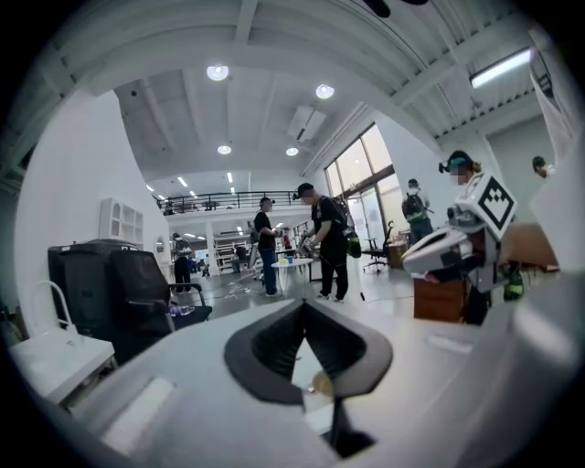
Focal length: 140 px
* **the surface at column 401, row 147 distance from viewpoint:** 113 inches.
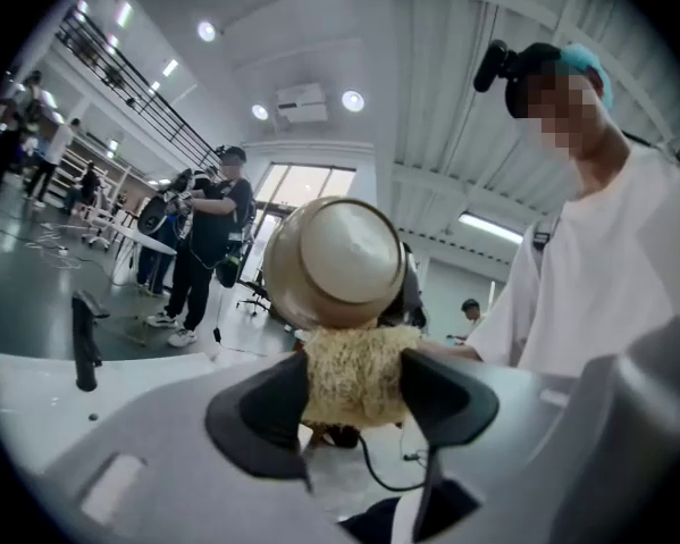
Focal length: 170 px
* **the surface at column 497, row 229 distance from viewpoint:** 72 inches.
